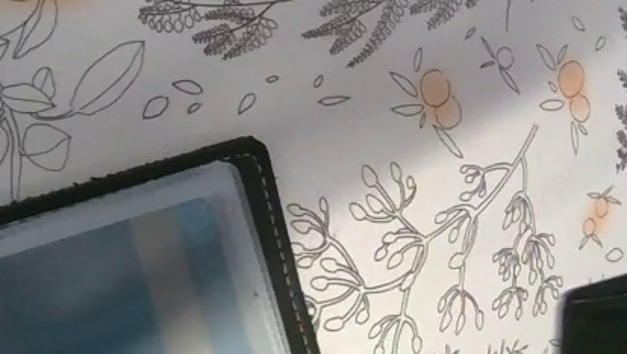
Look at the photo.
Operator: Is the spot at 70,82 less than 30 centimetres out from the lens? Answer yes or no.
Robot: yes
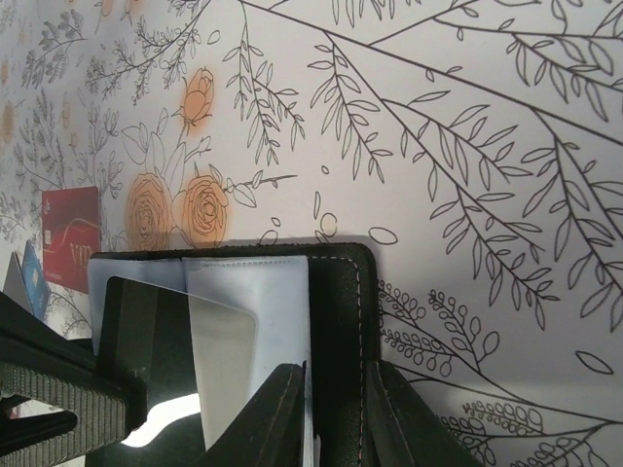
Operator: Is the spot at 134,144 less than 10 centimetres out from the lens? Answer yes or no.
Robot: no
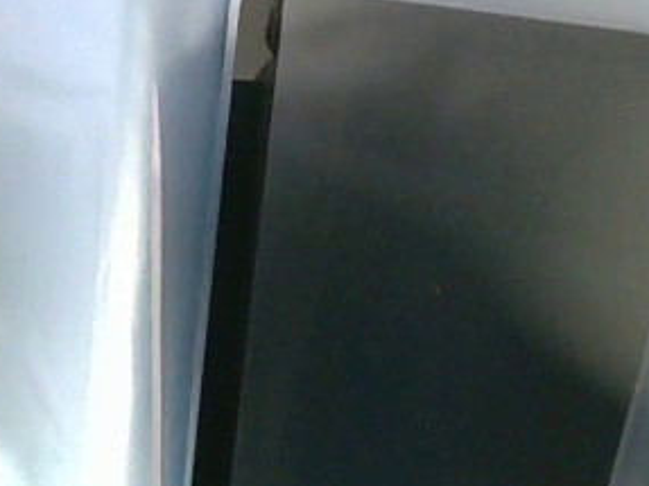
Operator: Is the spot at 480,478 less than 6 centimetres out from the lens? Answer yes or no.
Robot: no
